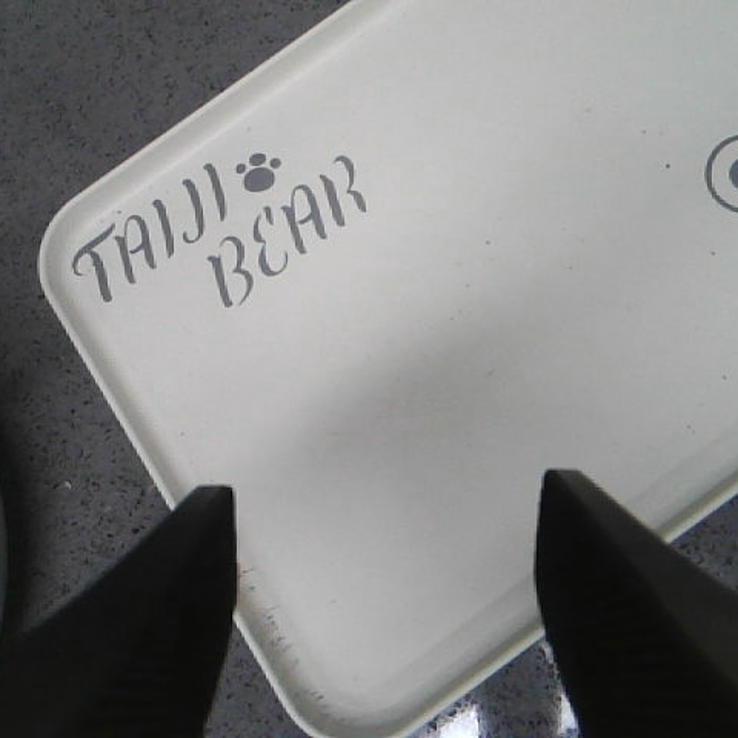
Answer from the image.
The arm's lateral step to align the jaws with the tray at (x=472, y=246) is 1.6 in to the right.
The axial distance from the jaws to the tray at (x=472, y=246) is 8.5 in.
